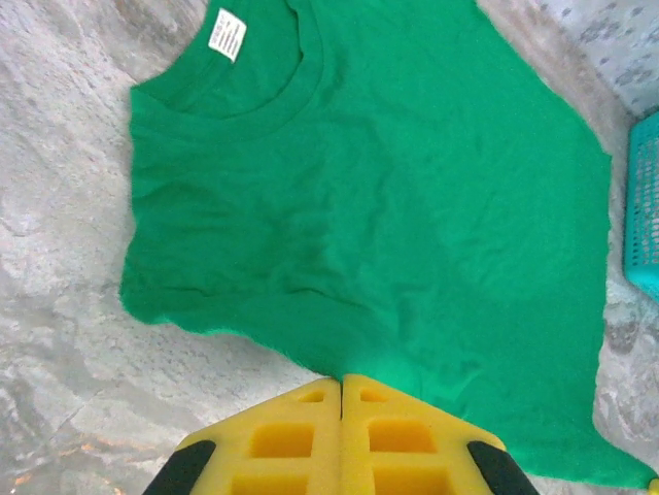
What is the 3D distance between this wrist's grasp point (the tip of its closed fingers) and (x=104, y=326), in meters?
0.189

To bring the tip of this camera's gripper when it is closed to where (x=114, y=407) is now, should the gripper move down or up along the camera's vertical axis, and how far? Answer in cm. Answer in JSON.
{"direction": "down", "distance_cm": 5.5}

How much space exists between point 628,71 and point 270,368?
0.721 metres

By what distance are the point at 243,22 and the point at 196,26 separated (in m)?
0.036

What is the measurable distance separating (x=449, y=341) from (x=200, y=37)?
31.9 centimetres

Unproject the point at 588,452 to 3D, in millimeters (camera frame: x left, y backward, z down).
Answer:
(-273, -429, 219)

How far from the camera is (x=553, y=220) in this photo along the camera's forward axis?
1.669ft

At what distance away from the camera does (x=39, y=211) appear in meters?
0.216

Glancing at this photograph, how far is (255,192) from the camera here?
284 millimetres

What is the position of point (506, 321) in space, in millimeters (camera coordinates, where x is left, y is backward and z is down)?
(-182, -426, 77)

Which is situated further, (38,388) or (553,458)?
(553,458)

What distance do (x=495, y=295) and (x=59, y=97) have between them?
1.317 ft

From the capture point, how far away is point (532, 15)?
1.773 feet

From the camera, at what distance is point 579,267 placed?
1.749 feet

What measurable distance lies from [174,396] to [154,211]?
11.3 centimetres

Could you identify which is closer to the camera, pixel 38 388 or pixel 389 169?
pixel 38 388

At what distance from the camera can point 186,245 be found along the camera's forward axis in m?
0.254

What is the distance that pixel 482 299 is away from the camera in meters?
0.407

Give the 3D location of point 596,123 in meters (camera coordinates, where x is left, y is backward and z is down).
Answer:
(-0.404, -0.615, -0.192)

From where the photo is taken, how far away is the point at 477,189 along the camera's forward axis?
0.425 meters

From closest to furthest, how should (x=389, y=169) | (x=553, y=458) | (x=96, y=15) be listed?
(x=96, y=15)
(x=389, y=169)
(x=553, y=458)

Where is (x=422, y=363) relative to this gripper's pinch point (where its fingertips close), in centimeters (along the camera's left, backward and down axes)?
(-7.5, -25.5, 6.4)

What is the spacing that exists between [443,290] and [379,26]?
0.251 meters

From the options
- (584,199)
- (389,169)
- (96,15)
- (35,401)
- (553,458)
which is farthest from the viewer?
(584,199)

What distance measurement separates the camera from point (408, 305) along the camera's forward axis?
34.9 centimetres

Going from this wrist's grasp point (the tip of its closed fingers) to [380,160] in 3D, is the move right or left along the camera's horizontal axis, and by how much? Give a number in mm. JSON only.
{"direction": "right", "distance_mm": 38}
